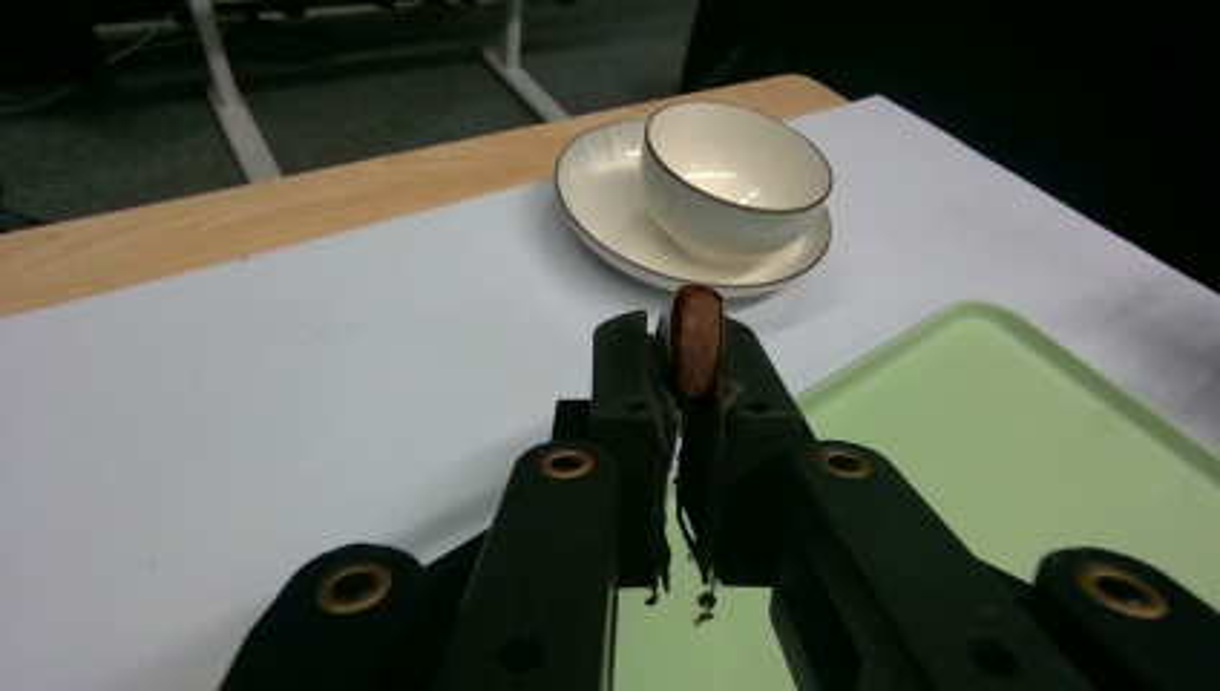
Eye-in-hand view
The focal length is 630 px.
Q1. If I drew a straight line from the tray at (1008, 433) to the spoon at (697, 338), how long would it be, in cm?
A1. 33.2 cm

Q2. Which of the tray and the spoon is at the front, depth-wise?
A2. The spoon

Q3. How long is the spoon physically, in cm?
A3. 1.7 cm

Q4. What is the distance between the camera and the bowl, in cm?
A4. 41.0 cm

